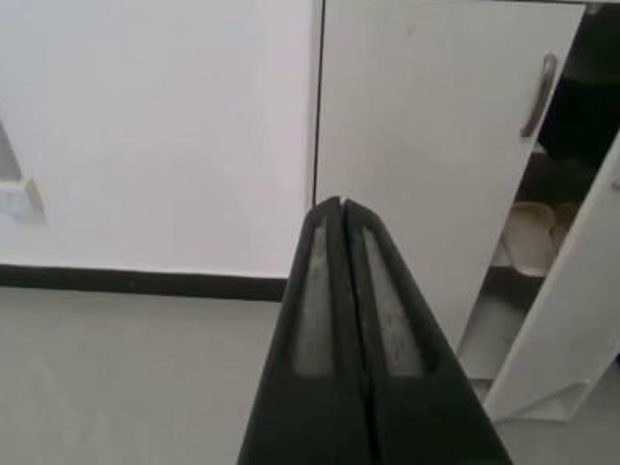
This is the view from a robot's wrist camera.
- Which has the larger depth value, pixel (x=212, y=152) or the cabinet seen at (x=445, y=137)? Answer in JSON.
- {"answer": "pixel (x=212, y=152)"}
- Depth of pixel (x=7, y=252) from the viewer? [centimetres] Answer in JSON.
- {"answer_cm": 100}
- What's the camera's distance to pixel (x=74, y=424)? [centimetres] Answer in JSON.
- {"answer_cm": 86}
